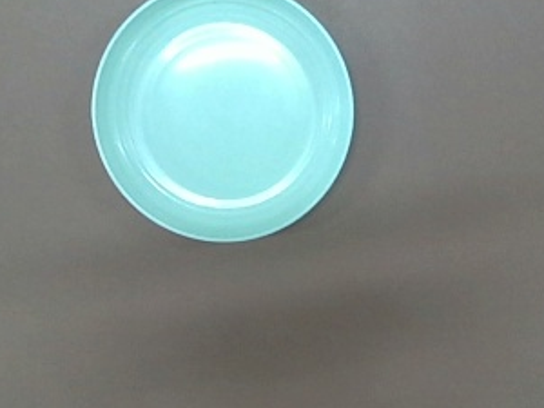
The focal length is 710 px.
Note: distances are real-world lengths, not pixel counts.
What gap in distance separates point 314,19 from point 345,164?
0.117 meters

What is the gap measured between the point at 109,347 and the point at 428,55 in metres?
0.350

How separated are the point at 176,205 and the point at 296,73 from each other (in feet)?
0.455

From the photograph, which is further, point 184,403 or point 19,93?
point 184,403

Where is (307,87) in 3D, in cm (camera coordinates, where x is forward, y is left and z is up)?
(54.2, -2.7, 9.0)

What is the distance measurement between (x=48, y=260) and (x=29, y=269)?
17mm

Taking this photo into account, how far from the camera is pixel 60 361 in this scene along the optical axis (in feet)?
1.934

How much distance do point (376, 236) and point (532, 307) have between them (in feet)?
0.468

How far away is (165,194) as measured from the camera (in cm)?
55.2

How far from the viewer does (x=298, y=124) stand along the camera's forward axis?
54.7 centimetres

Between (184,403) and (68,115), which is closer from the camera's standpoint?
(68,115)

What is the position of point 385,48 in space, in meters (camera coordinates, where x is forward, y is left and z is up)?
(0.543, -0.088, 0.121)

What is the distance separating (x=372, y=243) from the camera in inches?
22.41

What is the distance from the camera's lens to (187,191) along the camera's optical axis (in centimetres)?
55.6

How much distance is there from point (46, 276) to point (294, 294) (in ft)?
0.669

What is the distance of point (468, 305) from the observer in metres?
0.576

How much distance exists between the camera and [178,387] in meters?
0.592

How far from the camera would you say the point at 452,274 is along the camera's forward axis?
572mm

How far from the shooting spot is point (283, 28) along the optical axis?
1.743ft

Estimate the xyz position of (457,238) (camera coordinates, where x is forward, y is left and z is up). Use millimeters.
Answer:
(568, -150, -28)
